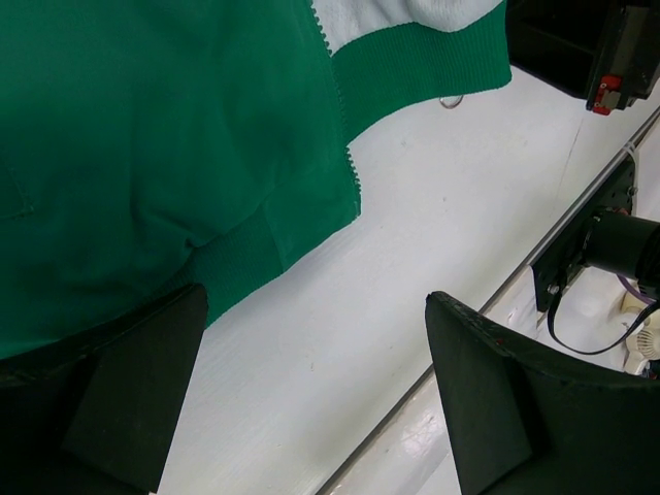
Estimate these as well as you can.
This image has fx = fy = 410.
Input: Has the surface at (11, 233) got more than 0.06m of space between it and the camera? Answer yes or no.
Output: yes
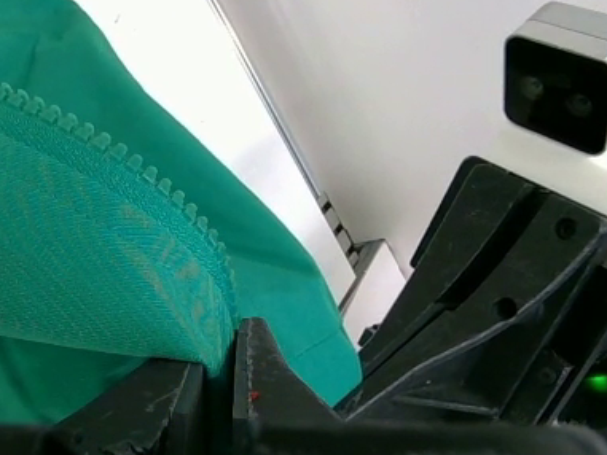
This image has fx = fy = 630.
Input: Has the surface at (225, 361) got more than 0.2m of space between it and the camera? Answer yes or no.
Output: no
